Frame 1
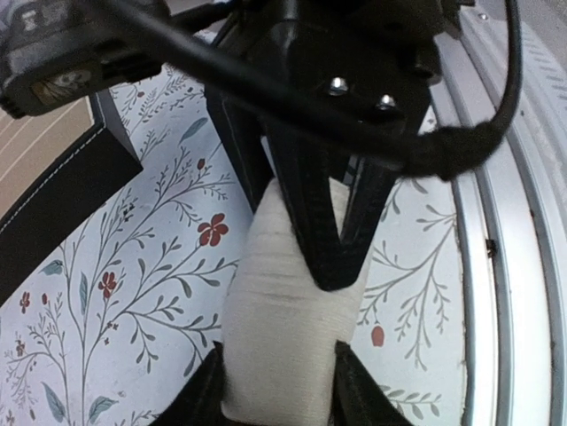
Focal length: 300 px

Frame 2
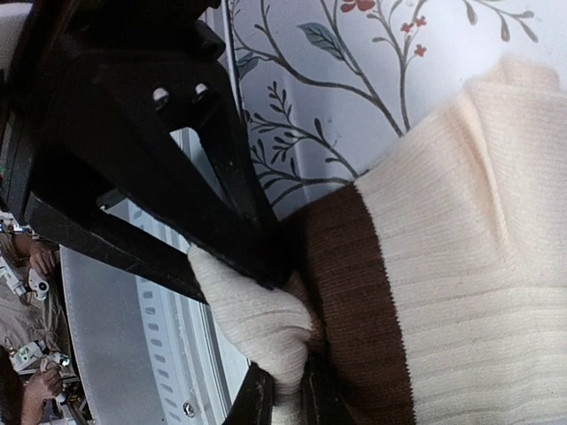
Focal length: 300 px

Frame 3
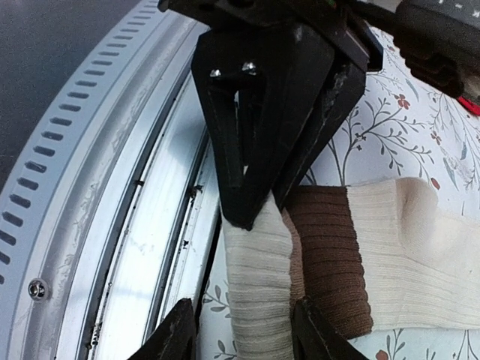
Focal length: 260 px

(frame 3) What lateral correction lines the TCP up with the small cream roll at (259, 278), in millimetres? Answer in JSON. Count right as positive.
{"right_mm": 6}
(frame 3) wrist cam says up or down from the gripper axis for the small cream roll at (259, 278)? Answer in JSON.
{"estimate": "up"}
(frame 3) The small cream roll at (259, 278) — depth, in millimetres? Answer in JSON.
{"estimate_mm": 93}
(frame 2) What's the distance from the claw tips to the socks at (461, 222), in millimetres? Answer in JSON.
{"estimate_mm": 71}
